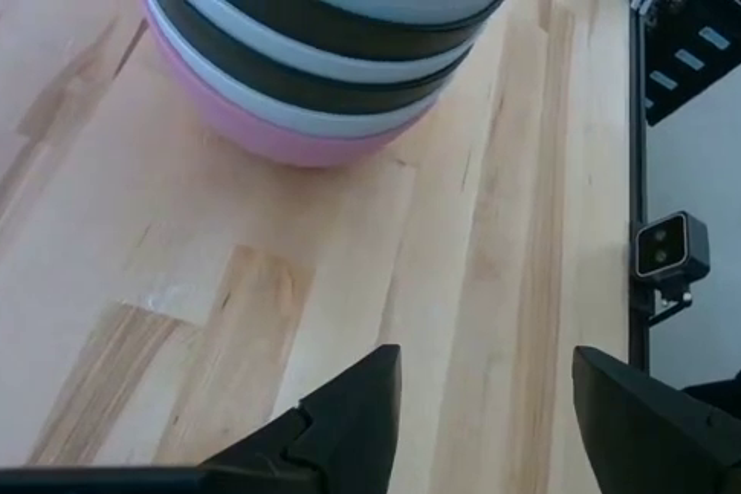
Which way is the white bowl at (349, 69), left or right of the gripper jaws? left
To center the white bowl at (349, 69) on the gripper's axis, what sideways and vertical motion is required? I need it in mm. 46 to the left; 67 up
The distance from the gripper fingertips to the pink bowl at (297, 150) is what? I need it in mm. 168
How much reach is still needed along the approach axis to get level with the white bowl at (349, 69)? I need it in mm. 105
